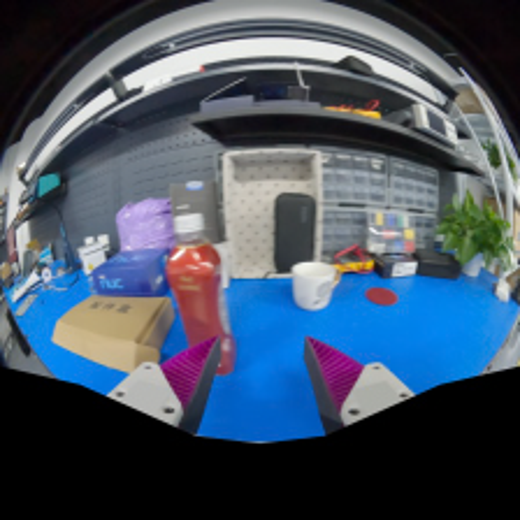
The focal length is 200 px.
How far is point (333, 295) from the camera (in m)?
0.470
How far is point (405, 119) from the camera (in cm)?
46.8
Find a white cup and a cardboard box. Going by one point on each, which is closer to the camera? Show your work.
White cup: pixel (314, 286), depth ≈ 38.5 cm
Cardboard box: pixel (110, 330), depth ≈ 25.0 cm
Comparison: 25.0 < 38.5
Closer to the camera: cardboard box
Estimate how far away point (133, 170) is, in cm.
71.1
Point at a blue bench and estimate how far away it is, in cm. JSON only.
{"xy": [279, 349], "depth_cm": 31.8}
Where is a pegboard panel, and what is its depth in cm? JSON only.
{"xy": [268, 210], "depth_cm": 58.4}
